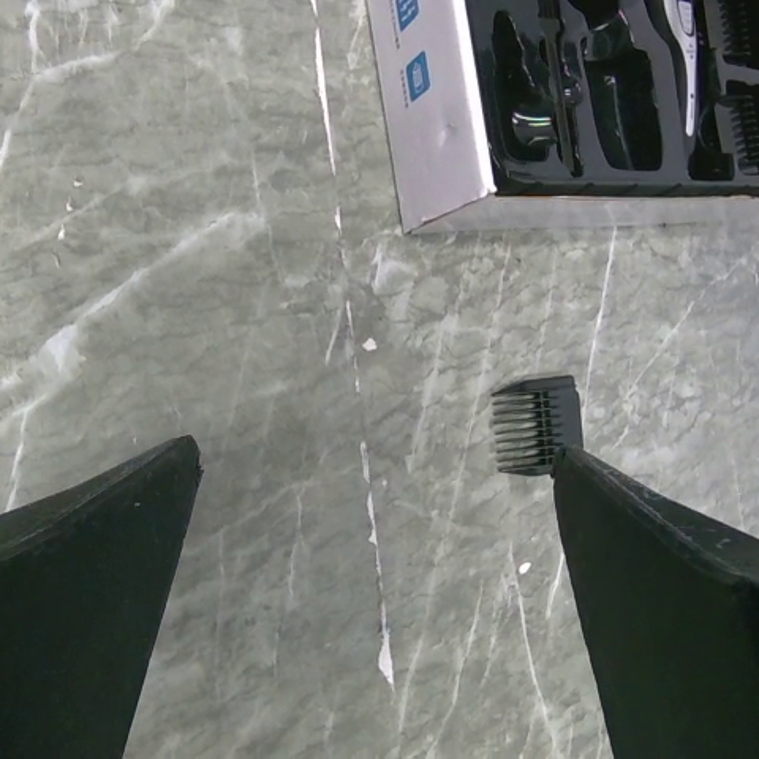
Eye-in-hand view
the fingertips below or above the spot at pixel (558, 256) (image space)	Below.
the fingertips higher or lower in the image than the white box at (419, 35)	Lower.
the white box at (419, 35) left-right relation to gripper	Right.
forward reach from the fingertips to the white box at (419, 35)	187 millimetres.
